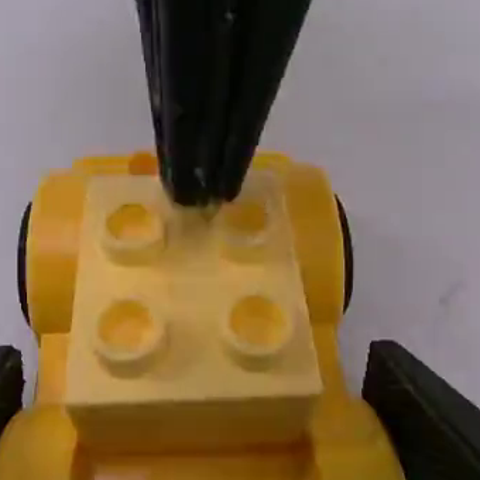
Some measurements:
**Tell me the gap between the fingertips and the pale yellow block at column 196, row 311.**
I estimate 2.4 centimetres.

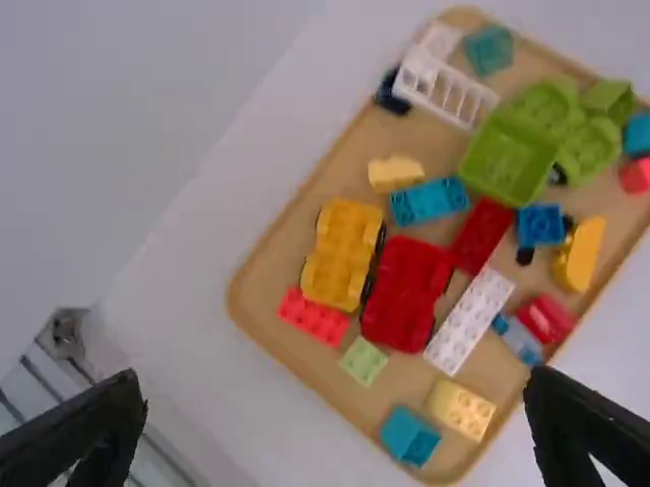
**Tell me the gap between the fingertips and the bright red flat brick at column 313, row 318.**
I estimate 27.5 centimetres.

